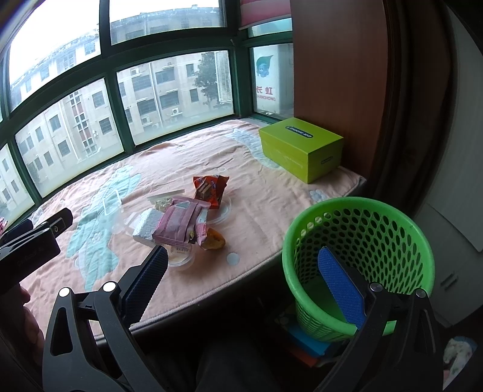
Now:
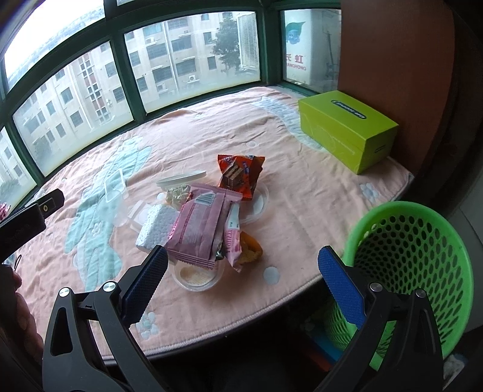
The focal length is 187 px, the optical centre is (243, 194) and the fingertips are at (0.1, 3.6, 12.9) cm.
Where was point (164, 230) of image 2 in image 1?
[154, 225]
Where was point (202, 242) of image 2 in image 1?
[179, 230]
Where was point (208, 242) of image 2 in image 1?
[183, 230]
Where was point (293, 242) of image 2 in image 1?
[250, 235]
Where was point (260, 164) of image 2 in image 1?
[225, 181]
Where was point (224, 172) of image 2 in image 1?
[197, 188]
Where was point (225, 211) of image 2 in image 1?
[196, 212]
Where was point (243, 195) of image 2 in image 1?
[211, 204]
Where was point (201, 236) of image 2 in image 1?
[179, 226]
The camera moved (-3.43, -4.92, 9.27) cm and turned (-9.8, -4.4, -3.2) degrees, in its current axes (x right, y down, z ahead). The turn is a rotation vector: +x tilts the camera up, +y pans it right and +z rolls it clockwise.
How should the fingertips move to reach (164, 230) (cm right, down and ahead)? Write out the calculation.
Match in image 1: (154, 225)
Lens distortion: small
Without the rotation = (154, 225) rotated by (9.8, 4.4, 3.2) degrees = (171, 188)
Parallax in y = 188 - 230 = -42 px
Pixels from centre = 188 - 194 = -6 px
Depth = (focal length · move down - pixels from centre · move ahead) / parallax = (187 · (-4.92) - (-6) · 9.27) / (-42) = (-920.04 - (-55.62)) / (-42) = -864.42 / (-42) = 20.6 cm
Right of the camera ≈ -9.3 cm
Down from the camera ≈ 4.2 cm
Offset = (right, down, depth) - fingertips = (-9.3, 4.2, 20.6) - (0.1, 3.6, 12.9) = (-9.4, 0.6, 7.7) cm
Between the fingers? no
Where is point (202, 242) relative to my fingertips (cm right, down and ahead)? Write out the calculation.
Match in image 1: (179, 230)
Lens distortion: small
Without the rotation = (179, 230) rotated by (9.8, 4.4, 3.2) degrees = (195, 194)
Parallax in y = 194 - 242 = -48 px
Pixels from centre = 194 - 194 = 0 px
Depth = (focal length · move down - pixels from centre · move ahead) / parallax = (187 · (-4.92) - 0 · 9.27) / (-48) = (-920.04 - 0) / (-48) = -920.04 / (-48) = 19.2 cm
Right of the camera ≈ -4.4 cm
Down from the camera ≈ 5.1 cm
Offset = (right, down, depth) - fingertips = (-4.4, 5.1, 19.2) - (0.1, 3.6, 12.9) = (-4.5, 1.5, 6.3) cm
Between the fingers? no
